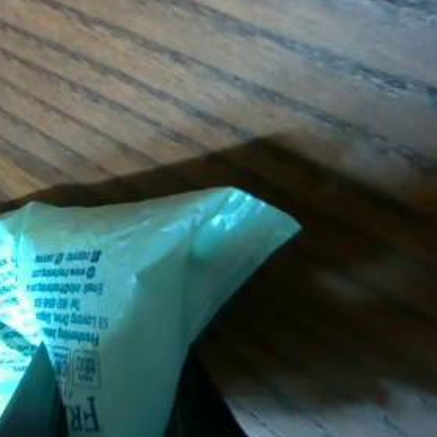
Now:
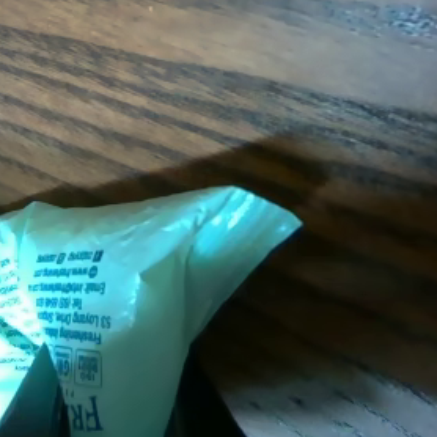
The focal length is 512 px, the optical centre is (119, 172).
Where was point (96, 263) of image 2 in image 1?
moved
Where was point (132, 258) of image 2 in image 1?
moved
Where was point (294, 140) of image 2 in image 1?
moved
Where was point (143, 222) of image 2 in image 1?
moved
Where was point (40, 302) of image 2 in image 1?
moved
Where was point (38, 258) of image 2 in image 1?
moved
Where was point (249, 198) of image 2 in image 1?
moved
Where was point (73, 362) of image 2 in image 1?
moved
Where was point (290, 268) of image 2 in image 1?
on the gripper
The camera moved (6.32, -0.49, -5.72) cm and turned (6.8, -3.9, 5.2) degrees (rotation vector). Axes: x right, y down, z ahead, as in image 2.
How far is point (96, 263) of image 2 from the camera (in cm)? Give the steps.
Match in image 1: it moved, so can't triangulate
Depth by eye ≈ 7.7 cm
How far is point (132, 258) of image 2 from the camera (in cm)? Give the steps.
Match in image 1: it moved, so can't triangulate
Depth by eye ≈ 7.5 cm
